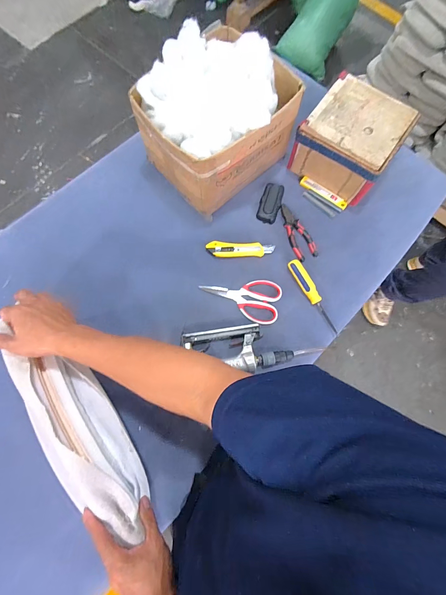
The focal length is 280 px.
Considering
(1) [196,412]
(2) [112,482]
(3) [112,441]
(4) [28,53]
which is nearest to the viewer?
(1) [196,412]

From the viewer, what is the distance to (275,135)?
24.79 inches

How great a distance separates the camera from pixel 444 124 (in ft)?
4.15

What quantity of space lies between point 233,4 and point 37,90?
1.44 meters

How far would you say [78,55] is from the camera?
6.118ft

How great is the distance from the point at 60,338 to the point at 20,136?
1930 mm

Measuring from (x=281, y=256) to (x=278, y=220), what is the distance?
10.1 centimetres

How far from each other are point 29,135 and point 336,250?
1949 mm

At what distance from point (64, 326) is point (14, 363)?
113 mm

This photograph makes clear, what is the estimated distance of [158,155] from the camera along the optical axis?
2.182 feet

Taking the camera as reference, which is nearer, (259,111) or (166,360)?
(166,360)

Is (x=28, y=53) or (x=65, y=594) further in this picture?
(x=28, y=53)

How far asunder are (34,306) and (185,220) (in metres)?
0.41

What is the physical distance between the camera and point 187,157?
1.760 ft

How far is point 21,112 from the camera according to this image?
173.2 centimetres

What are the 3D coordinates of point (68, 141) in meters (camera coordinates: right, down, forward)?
(-0.924, -0.935, 1.678)

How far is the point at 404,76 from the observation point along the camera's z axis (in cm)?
123.7

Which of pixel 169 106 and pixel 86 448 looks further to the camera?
pixel 169 106

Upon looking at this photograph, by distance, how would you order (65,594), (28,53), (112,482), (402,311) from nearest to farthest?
1. (112,482)
2. (65,594)
3. (402,311)
4. (28,53)

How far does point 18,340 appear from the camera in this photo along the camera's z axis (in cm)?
39.5

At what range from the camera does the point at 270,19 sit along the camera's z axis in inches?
80.04

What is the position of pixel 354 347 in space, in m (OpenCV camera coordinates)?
(0.651, 0.247, 1.396)

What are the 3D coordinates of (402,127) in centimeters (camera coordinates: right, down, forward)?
(41.6, -39.5, 65.2)
